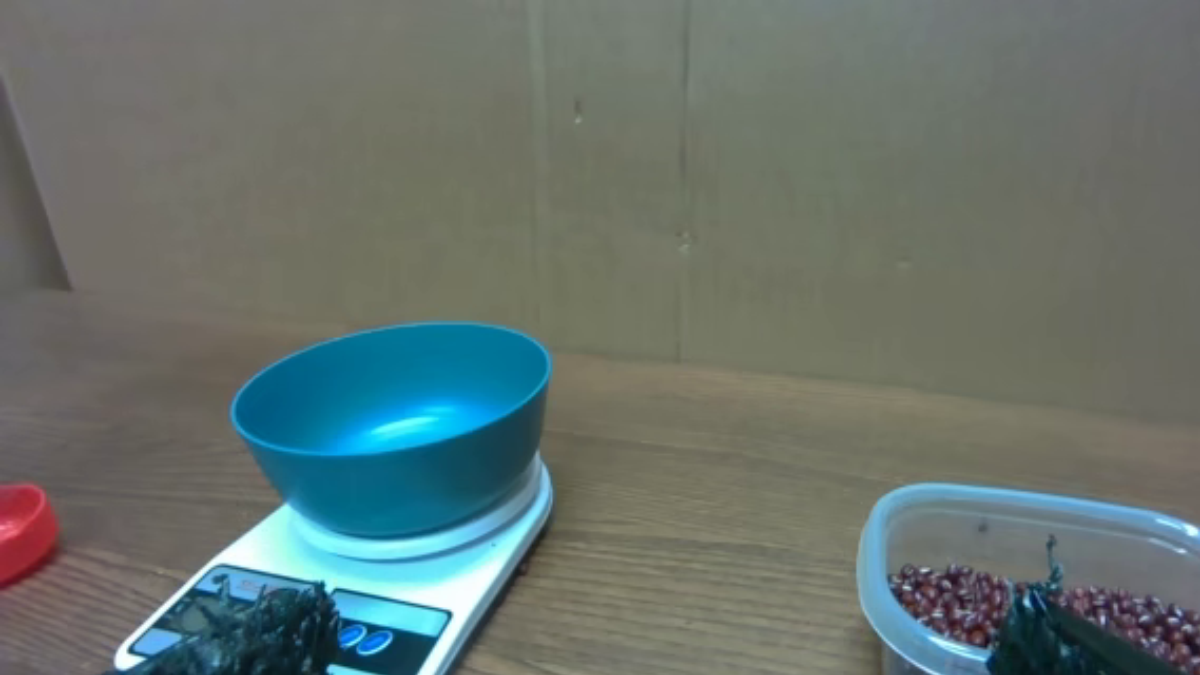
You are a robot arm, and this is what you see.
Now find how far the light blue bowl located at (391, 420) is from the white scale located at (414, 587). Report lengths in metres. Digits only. 0.141
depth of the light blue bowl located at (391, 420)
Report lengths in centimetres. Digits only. 44.7
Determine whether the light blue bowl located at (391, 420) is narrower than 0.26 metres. yes
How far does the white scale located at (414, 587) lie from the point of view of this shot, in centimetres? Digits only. 34.2
